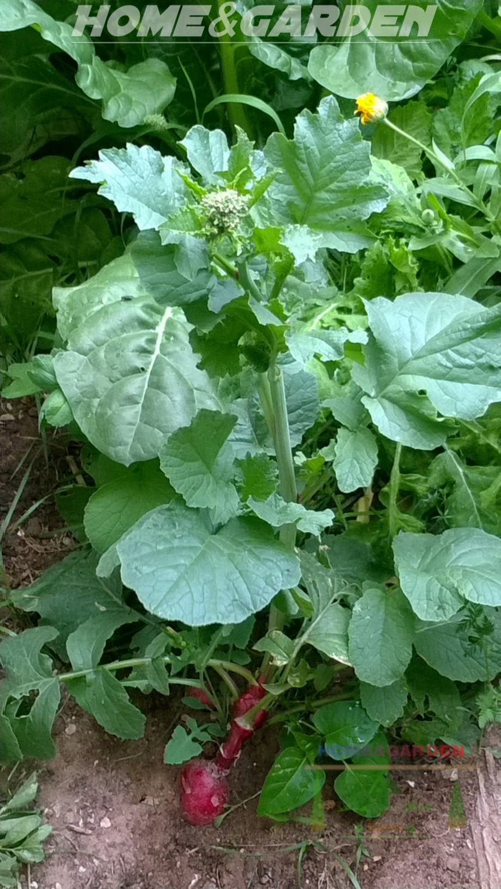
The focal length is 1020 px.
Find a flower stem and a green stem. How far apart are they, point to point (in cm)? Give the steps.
Flower stem: pixel (282, 461), depth ≈ 68.7 cm
Green stem: pixel (165, 661), depth ≈ 74.4 cm
Difference across the image ≈ 16.8 cm
Depth difference = 74.4 - 68.7 = 5.7 cm
Distance = sqrt(difference across the image^2 + depth difference^2) = sqrt(16.8^2 + 5.7^2) = 17.7 cm
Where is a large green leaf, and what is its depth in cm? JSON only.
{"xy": [204, 565], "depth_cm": 61.3}
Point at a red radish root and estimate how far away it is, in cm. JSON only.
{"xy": [215, 772], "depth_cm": 76.2}
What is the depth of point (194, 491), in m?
0.640
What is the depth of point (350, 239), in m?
0.631
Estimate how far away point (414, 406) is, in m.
0.684
